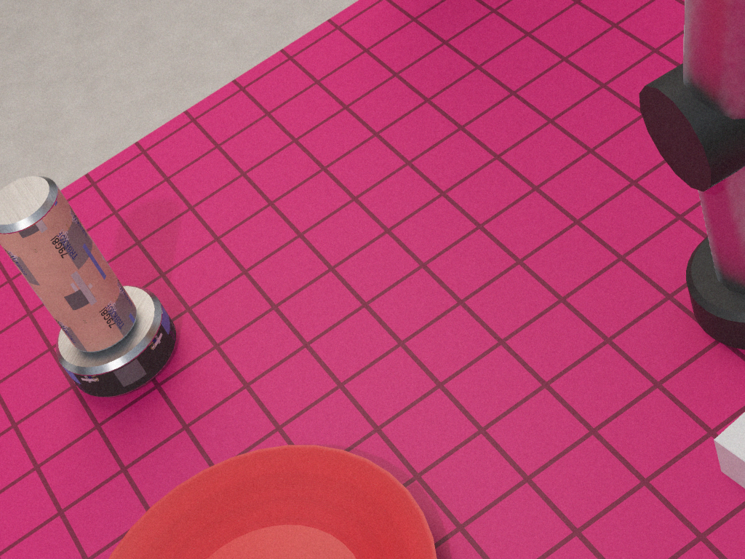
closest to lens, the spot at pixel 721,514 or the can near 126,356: The spot at pixel 721,514
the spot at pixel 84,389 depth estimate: 1035mm
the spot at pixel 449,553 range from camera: 854mm
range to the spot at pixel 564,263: 983mm
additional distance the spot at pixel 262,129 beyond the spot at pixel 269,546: 301mm
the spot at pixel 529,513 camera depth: 855mm
